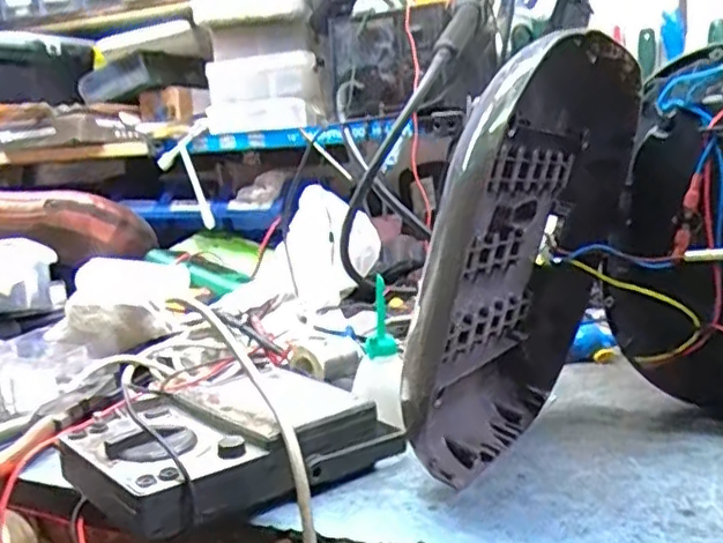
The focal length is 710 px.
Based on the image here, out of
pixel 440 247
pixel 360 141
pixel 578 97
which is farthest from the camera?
pixel 360 141

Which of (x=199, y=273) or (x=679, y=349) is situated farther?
(x=199, y=273)

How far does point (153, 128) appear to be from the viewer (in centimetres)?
114.2

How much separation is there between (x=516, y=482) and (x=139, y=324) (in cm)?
41.1

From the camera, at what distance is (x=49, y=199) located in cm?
102.9

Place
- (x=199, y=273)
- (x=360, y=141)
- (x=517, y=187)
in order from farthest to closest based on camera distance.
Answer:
1. (x=199, y=273)
2. (x=360, y=141)
3. (x=517, y=187)

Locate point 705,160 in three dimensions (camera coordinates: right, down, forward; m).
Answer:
(0.240, -0.078, 0.499)

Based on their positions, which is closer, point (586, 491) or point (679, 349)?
point (586, 491)

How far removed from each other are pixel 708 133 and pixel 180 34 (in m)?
0.78

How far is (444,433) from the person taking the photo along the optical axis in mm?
469

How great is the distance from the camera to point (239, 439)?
412mm

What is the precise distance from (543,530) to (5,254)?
67.9 centimetres

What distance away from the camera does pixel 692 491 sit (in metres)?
0.42

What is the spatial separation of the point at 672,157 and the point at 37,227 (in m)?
0.87

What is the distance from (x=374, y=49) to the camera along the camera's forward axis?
915 mm

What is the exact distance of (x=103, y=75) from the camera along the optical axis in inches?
41.77

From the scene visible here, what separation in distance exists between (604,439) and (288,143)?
634mm

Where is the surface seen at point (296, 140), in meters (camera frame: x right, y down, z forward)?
(-0.091, -0.183, 0.996)

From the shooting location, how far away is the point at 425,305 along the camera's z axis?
0.37m

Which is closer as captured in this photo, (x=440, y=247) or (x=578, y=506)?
(x=440, y=247)

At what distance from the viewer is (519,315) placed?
1.753ft

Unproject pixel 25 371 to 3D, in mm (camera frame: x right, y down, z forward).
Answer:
(-298, 89, 636)

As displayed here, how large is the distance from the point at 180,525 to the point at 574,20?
0.92 m
